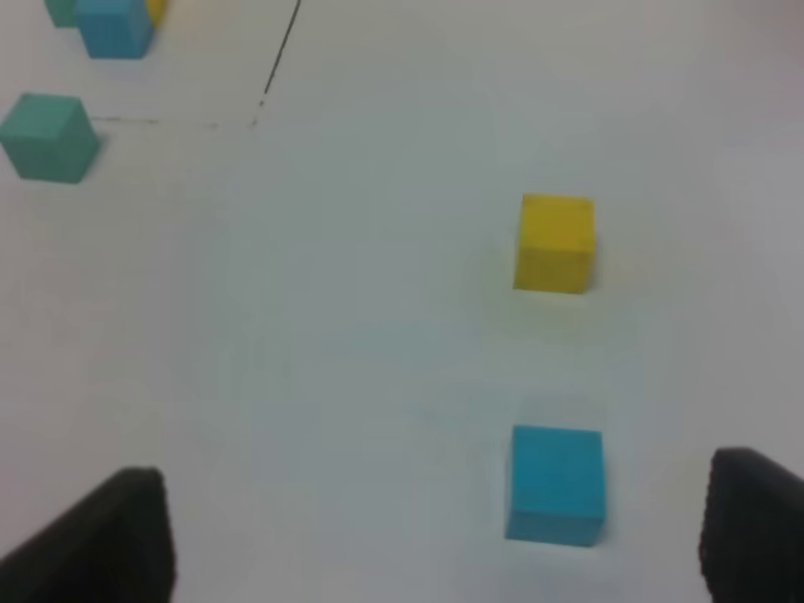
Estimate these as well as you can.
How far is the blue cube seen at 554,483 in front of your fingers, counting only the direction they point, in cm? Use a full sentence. The blue cube seen at 554,483 lies ahead of the gripper tips, along the gripper axis, by 17.1 centimetres.
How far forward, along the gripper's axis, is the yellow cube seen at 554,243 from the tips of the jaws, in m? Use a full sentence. Looking down the gripper's axis, the fingertips are behind the yellow cube seen at 554,243 by 0.291 metres.
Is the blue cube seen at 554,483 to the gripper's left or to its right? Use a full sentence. Aligning the TCP with the blue cube seen at 554,483 requires a shift to the right.
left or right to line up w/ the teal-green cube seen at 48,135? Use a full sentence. With respect to the fingers, the teal-green cube seen at 48,135 is located on the left.
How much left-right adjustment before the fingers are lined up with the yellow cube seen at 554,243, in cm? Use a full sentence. The left-right offset of the yellow cube seen at 554,243 with respect to the end effector is 8.0 centimetres to the right.
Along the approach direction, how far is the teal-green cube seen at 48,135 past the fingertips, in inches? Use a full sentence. Along where the gripper points, the separation between its tips and the teal-green cube seen at 48,135 is 14.6 inches.
